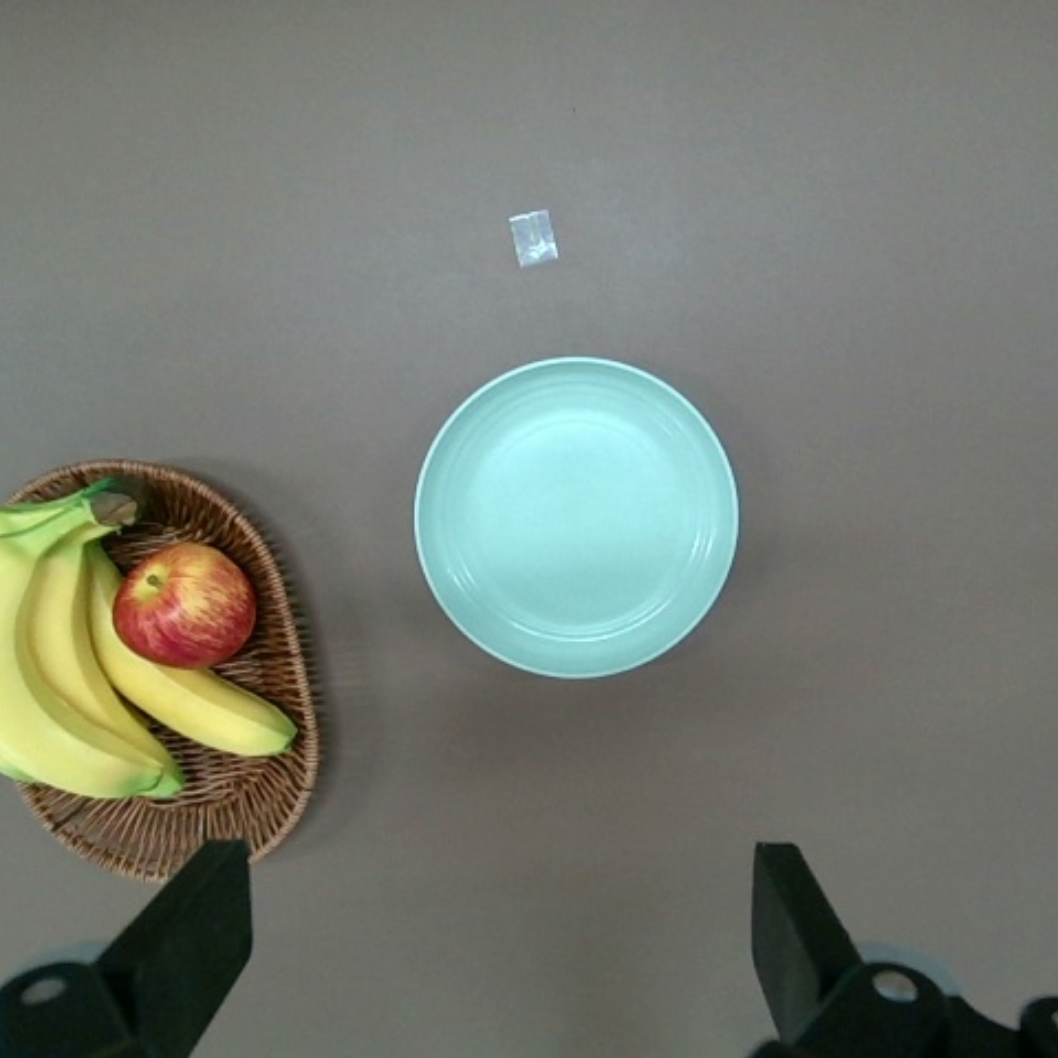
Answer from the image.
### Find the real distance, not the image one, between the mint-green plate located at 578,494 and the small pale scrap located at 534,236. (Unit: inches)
Approximately 6.2 inches.

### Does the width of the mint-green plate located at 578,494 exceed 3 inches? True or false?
True.

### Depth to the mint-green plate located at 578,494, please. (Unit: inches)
21.1 inches.

